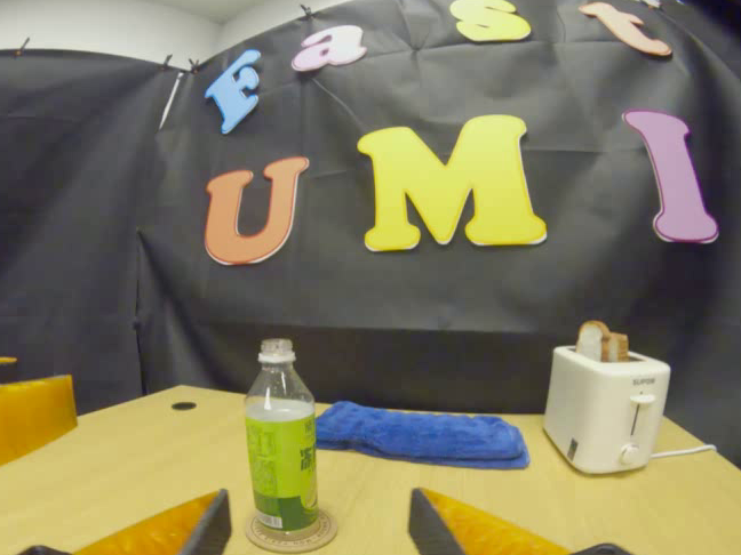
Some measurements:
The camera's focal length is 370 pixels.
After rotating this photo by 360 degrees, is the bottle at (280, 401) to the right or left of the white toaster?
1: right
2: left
2
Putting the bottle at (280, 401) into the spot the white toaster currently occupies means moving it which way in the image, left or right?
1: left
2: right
2
